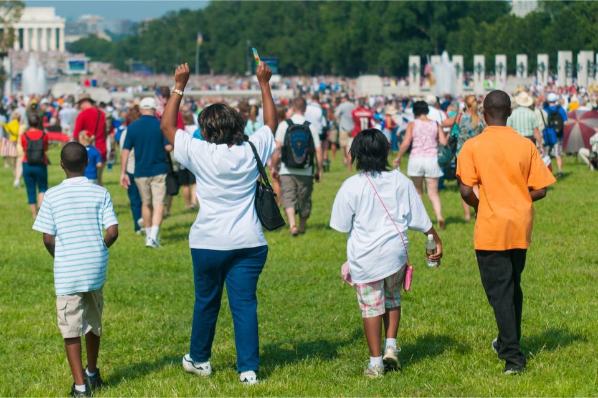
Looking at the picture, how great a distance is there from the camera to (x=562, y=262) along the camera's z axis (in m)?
20.4

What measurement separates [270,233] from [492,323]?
11315mm

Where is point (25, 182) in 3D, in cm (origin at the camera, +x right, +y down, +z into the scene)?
(-391, -24, 2894)

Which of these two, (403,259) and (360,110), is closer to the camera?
(403,259)

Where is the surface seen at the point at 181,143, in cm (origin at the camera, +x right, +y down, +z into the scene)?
(-69, -32, 1182)

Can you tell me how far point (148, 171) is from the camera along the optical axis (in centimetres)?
2362

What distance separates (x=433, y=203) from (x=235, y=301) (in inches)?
539

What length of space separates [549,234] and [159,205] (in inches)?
185

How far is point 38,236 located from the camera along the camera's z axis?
89.0ft

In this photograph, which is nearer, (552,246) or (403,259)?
(403,259)

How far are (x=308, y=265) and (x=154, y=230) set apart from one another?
3.21 meters

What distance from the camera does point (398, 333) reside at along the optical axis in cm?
1489

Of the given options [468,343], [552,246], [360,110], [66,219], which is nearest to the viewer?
[66,219]

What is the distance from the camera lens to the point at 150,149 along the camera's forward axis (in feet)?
77.1

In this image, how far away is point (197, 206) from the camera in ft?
109

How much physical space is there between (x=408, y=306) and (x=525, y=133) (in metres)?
14.1

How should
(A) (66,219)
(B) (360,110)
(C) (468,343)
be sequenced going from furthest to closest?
(B) (360,110) → (C) (468,343) → (A) (66,219)

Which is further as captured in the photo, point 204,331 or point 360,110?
point 360,110

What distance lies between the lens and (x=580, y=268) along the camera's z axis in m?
19.6

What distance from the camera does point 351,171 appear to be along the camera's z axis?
44812 millimetres

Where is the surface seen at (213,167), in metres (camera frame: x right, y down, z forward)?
(-0.49, -0.18, 11.69)

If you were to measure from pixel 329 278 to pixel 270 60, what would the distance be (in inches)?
358

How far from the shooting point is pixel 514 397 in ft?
37.3
